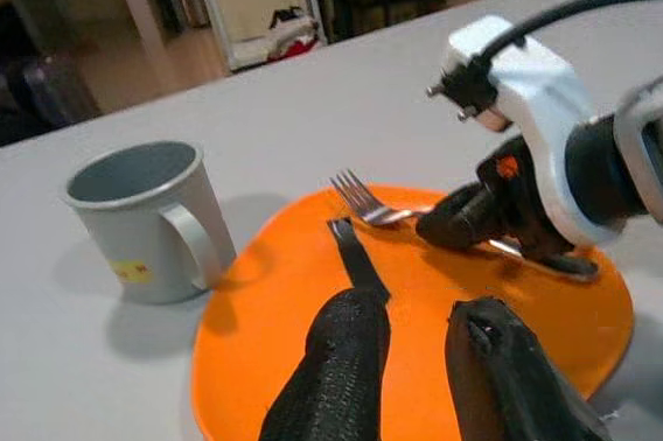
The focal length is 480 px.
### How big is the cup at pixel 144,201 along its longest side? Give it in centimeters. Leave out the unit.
10.4

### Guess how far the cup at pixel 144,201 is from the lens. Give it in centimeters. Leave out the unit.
24.9

